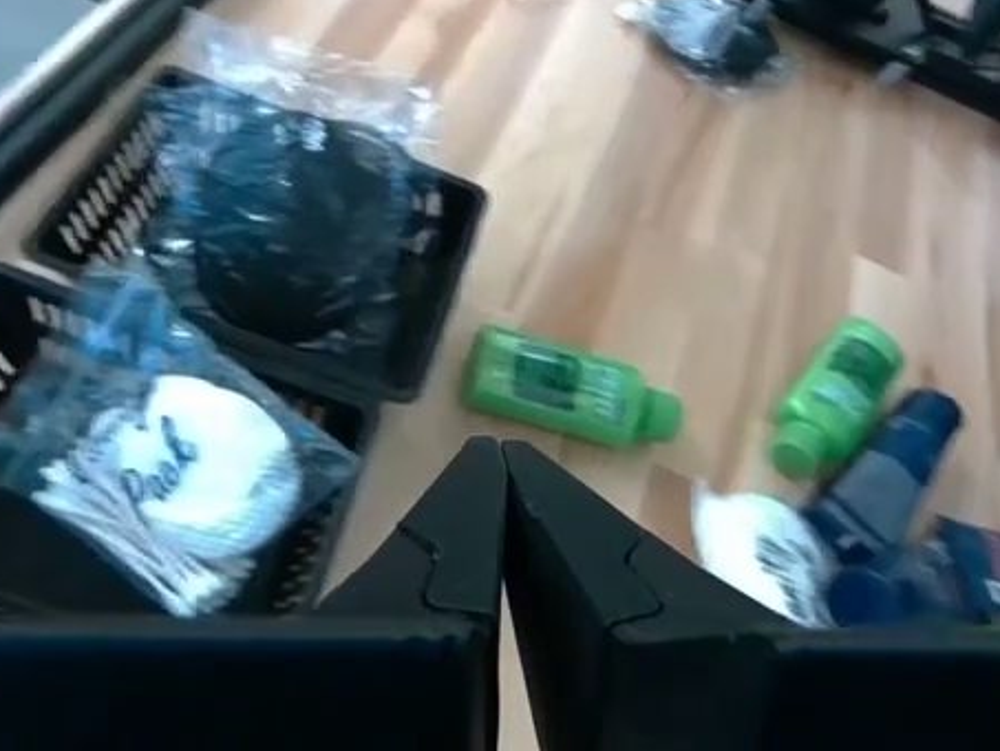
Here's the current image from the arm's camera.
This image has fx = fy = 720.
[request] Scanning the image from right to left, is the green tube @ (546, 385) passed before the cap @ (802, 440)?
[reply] no
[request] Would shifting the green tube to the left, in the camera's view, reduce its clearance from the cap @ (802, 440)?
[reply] no
